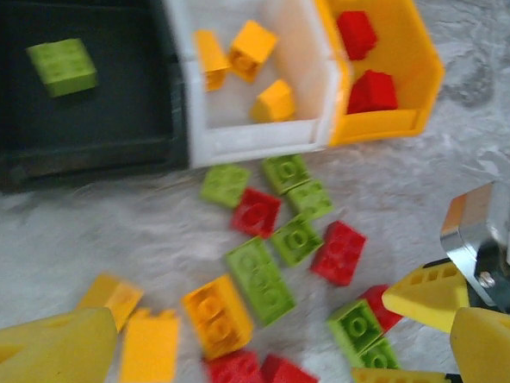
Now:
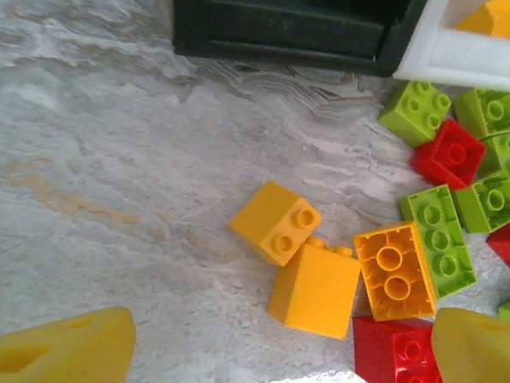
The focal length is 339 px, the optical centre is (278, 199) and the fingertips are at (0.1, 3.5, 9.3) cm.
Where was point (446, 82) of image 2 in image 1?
[240, 160]
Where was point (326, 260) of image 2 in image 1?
[147, 326]
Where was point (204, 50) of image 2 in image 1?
[26, 187]
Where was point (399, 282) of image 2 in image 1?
[221, 324]
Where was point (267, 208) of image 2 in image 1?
[98, 296]
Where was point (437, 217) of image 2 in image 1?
[255, 263]
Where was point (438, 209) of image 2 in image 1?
[256, 256]
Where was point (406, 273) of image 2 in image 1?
[224, 316]
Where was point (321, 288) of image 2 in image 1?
[146, 349]
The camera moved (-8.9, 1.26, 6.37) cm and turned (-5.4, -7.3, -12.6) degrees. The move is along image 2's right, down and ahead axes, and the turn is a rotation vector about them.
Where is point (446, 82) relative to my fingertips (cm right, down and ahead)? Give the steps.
In image 1: (240, 160)
Lens distortion: small
With the camera's turn undone = (240, 160) rotated by (5.4, 7.3, 12.6) degrees = (296, 125)
Disparity in x = 296 - 446 = -150 px
Pixels from centre = 296 - 278 = 18 px
Depth = (focal length * move right - pixels from centre * move ahead) / disparity = (339 * (-8.9) - 18 * 6.37) / (-150) = (-3017.1 - 114.66) / (-150) = -3131.76 / (-150) = 20.9 cm
Right of the camera ~ 10.5 cm
Down from the camera ~ -7.3 cm
Offset = (right, down, depth) - fingertips = (10.5, -7.3, 20.9) - (0.1, 3.5, 9.3) = (10.4, -10.8, 11.6) cm
If I closed now, would that point be between the fingertips? no
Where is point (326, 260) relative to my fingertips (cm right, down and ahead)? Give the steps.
In image 1: (147, 326)
Lens distortion: small
With the camera's turn undone = (147, 326) rotated by (5.4, 7.3, 12.6) degrees = (178, 262)
Disparity in x = 178 - 326 = -148 px
Pixels from centre = 178 - 278 = -100 px
Depth = (focal length * move right - pixels from centre * move ahead) / disparity = (339 * (-8.9) - (-100) * 6.37) / (-148) = (-3017.1 - (-637)) / (-148) = -2380.1 / (-148) = 16.1 cm
Right of the camera = (x - centre x) * depth / focal length = (326 - 278) * 16.1 / 339 = 2.3 cm
Down from the camera = (y - centre y) * depth / focal length = (260 - 199) * 16.1 / 339 = 2.9 cm
Offset = (right, down, depth) - fingertips = (2.3, 2.9, 16.1) - (0.1, 3.5, 9.3) = (2.2, -0.6, 6.8) cm
If I closed now, would that point be between the fingertips? no
